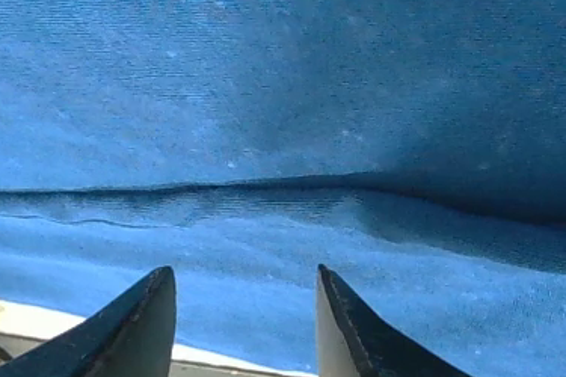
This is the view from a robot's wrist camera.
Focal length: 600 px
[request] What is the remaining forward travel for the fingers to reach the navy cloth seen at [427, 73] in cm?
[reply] 1.0 cm
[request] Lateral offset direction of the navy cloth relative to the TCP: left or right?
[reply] right
